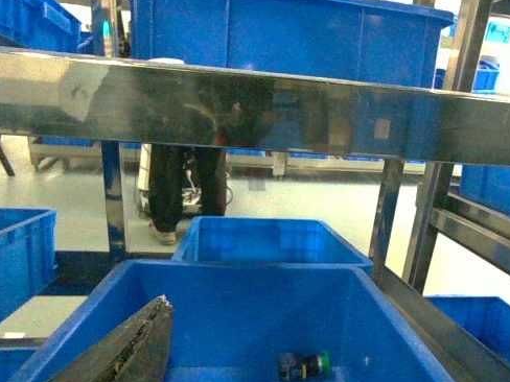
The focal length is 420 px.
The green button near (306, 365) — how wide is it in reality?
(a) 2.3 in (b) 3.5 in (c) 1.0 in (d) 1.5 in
d
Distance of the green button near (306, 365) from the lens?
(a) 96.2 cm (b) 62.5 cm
b
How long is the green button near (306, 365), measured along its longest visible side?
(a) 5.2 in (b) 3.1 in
b
